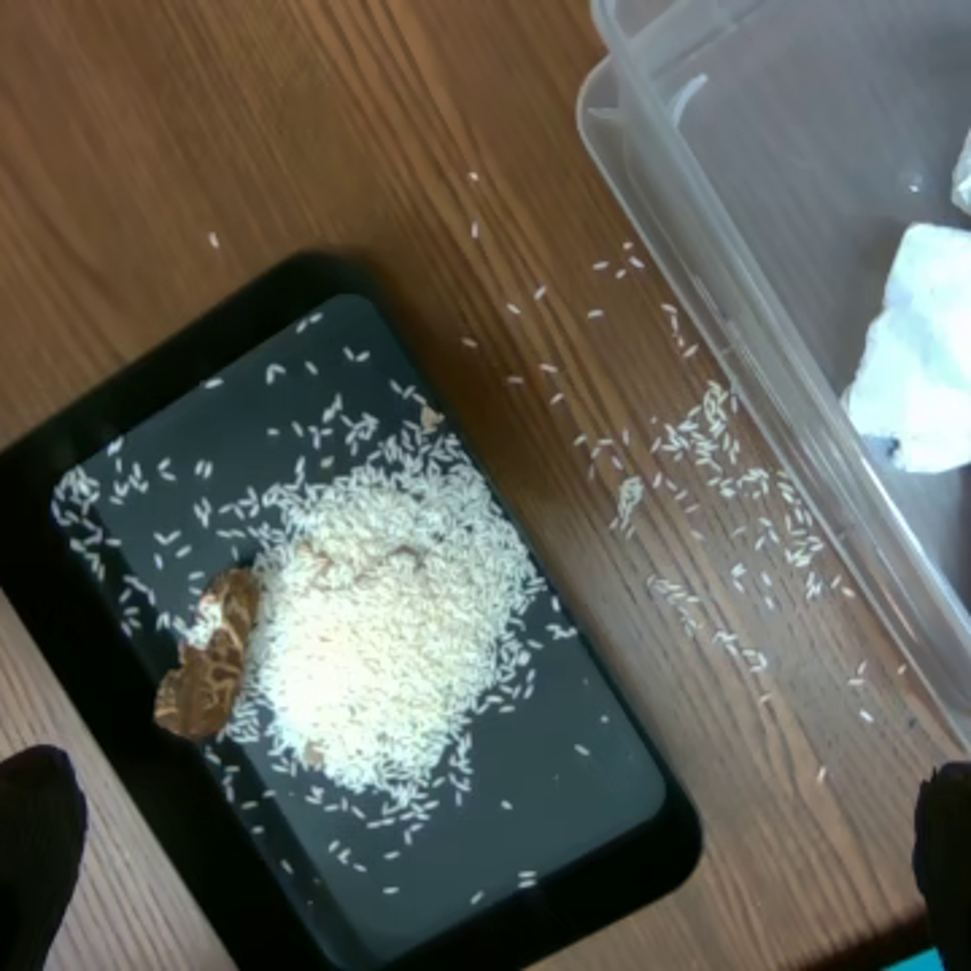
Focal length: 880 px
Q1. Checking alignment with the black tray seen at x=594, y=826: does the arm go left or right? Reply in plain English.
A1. In this image, the black tray sits on the gripper's right.

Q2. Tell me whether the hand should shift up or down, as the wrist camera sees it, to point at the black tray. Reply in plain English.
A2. To line up on the black tray, the camera view shows the gripper should go down.

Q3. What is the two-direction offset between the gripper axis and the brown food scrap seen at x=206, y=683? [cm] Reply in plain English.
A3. The in-plane displacement from the gripper axis to the brown food scrap seen at x=206, y=683 amounts to 11.9 cm to the left and 15.0 cm down.

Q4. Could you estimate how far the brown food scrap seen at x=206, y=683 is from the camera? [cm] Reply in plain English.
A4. The brown food scrap seen at x=206, y=683 appears at a camera distance of 34.8 cm.

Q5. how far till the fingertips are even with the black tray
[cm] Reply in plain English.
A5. Along the gripper's pointing direction, the black tray lies ahead of the fingertips by 19.2 cm.

